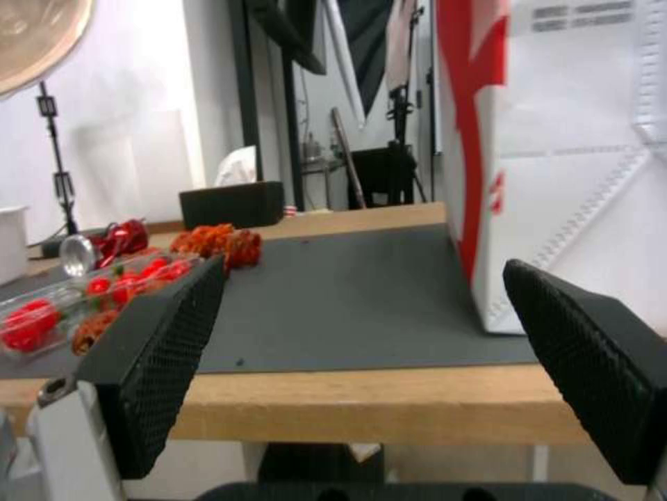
Checking: how far is point 433,269 from my camera right now?
=> Maybe 38.2 cm.
What's the 3D distance point 501,199 to point 433,269?
=> ~16.3 cm
i need the depth for point 58,430
=> Roughly 6.3 cm.
Distance of point 277,233 from the lens?
=> Estimated at 70.4 cm.
How far is point 260,409 from point 58,430?
=> About 15.2 cm.
Depth reading at point 497,30?
=> Depth: 20.9 cm.
point 208,273 or point 501,199 nearer to camera
=> It's point 208,273.
